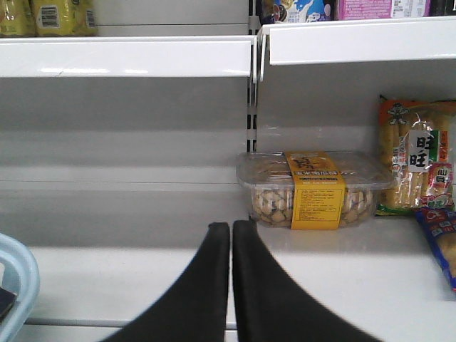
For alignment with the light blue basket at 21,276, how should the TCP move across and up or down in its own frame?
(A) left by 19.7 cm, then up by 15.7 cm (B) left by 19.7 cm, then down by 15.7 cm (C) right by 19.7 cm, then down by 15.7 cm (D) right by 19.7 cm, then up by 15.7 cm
B
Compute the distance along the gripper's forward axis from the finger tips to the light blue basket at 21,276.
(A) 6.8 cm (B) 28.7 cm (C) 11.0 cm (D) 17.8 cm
D
